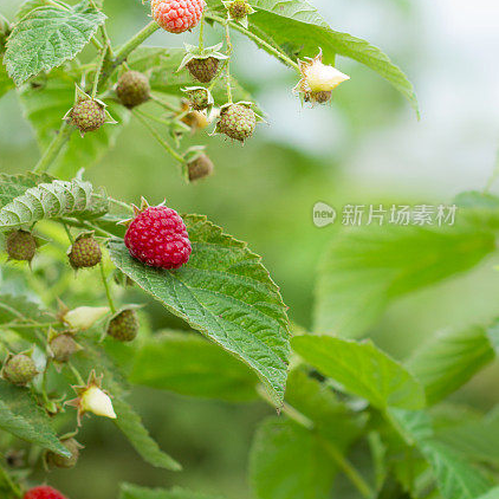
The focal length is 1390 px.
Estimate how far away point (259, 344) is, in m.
0.390
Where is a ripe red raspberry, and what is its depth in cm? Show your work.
Position in the image: (159, 238)
Opposite edges: (134, 218), (187, 260)
Size in the image = sqrt((187 - 134)**2 + (260 - 218)**2) = 68 px
True size ~ 2.0 cm
Depth = focal length * true size / size in the image = 1390 * 2.0 / 68 = 40.9 cm
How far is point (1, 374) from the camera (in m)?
0.423
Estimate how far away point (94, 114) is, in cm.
39.6
